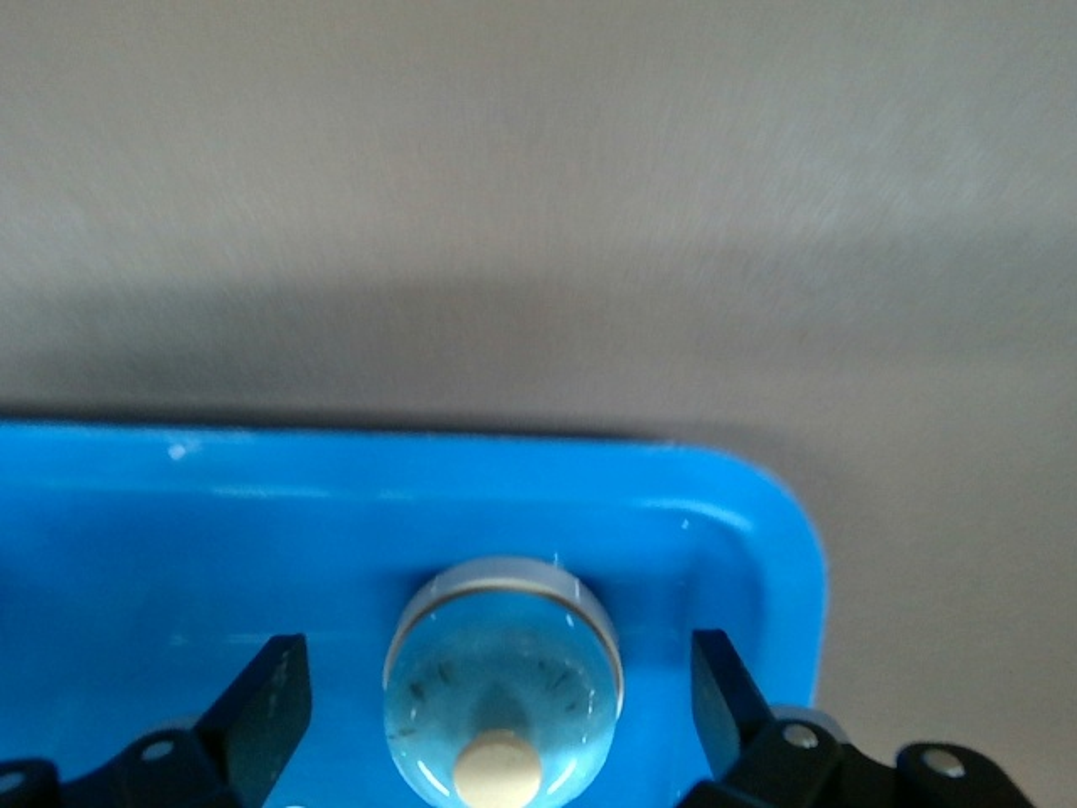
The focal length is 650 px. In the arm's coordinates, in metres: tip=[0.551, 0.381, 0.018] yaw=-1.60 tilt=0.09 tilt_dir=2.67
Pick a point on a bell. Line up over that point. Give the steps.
Bell: at (502, 679)
Going straight down, the gripper lands at: (499, 643)
Offset right in the picture ~ 0.003 m
Offset up in the picture ~ 0.003 m
Picture right, in the arm's axes = (cos(yaw), sin(yaw)) = (cos(-1.60), sin(-1.60)) = (-0.029, -1.000)
Picture up, in the arm's axes = (-sin(yaw), cos(yaw)) = (1.000, -0.029)
Move = offset right * picture right + offset up * picture up = 0.003 * (-0.029, -1.000) + 0.003 * (1.000, -0.029) = (0.003, -0.003) m
New position = tip + move = (0.551, 0.381) + (0.003, -0.003) = (0.554, 0.378) m
Length of the move = sqrt(0.003**2 + (-0.003)**2) = 0.004 m
Lined up already (within 0.02 m)? 0.004 < 0.02, so yes
